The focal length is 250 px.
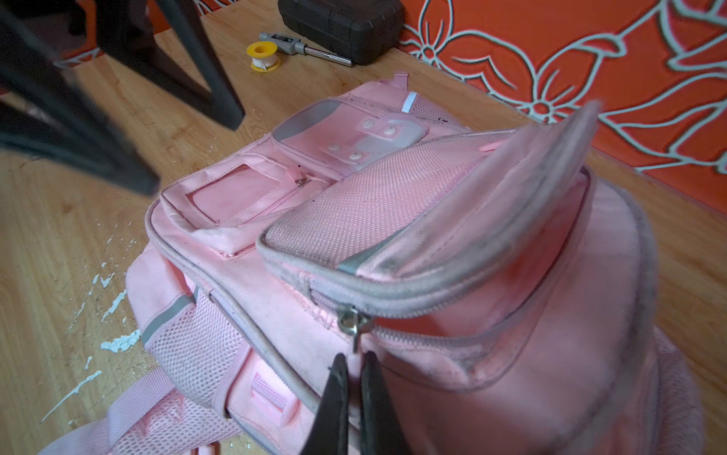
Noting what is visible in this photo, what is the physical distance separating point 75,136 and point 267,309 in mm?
96

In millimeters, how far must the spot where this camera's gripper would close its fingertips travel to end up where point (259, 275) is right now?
80

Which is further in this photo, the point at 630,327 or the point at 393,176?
the point at 393,176

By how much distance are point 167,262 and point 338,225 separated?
0.183m

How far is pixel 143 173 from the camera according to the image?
0.089m

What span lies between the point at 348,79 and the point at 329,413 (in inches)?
19.73

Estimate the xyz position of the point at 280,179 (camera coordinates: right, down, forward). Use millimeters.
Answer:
(-73, -37, 251)

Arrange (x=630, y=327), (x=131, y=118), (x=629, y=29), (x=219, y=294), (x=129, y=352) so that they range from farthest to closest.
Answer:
(x=131, y=118) > (x=629, y=29) > (x=129, y=352) > (x=219, y=294) > (x=630, y=327)

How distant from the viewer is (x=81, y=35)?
4.62 inches

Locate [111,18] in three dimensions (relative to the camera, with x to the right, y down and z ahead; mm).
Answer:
(-114, -88, 120)

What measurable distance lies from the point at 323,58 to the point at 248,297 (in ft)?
1.636

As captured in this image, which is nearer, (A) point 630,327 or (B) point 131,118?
(A) point 630,327

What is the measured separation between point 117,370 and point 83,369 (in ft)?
0.111

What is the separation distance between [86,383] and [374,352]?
0.319 meters

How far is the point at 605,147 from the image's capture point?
396mm

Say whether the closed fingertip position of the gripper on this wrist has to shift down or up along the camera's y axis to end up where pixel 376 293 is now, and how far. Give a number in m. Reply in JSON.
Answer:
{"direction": "up", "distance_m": 0.029}

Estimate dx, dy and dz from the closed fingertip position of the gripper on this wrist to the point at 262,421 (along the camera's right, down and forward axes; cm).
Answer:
(-5.8, 7.1, 6.9)

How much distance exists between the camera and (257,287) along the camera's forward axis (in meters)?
0.143

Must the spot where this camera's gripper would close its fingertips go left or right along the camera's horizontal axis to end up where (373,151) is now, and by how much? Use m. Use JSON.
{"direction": "right", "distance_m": 0.021}

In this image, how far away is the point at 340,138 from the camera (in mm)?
291

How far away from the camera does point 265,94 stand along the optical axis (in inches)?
17.93

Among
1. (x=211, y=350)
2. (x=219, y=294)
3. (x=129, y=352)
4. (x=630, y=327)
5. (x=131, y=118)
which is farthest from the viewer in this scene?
(x=131, y=118)

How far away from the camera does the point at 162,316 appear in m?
0.204

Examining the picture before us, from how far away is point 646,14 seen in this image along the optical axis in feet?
0.984

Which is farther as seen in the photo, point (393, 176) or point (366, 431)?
point (393, 176)

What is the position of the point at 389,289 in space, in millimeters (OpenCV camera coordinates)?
(11, 20, 78)

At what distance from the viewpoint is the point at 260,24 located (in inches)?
22.89
